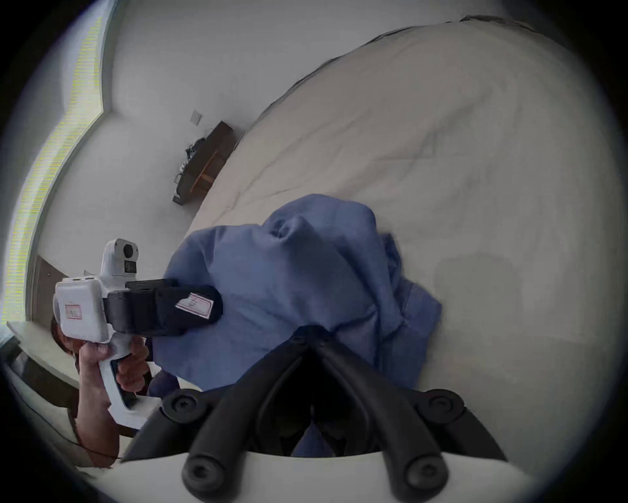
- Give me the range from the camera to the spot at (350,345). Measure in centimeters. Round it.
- Close to 9 cm.
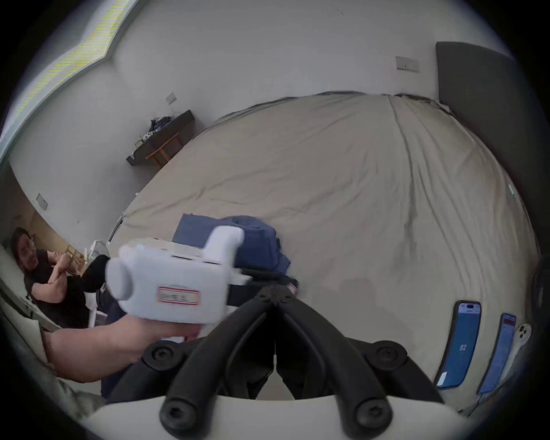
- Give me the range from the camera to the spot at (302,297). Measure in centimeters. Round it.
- Close to 24 cm.
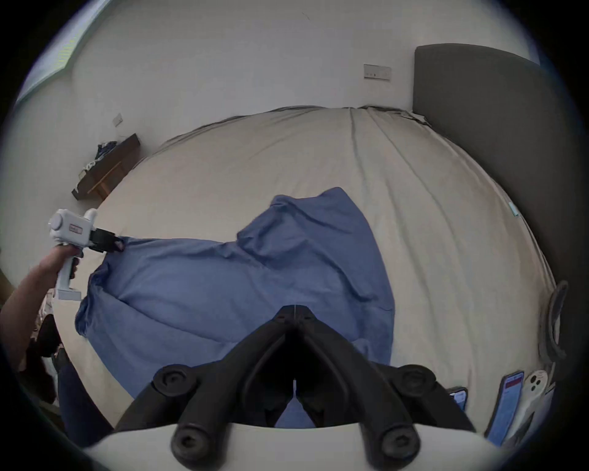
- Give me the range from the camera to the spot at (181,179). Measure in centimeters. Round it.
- Close to 48 cm.
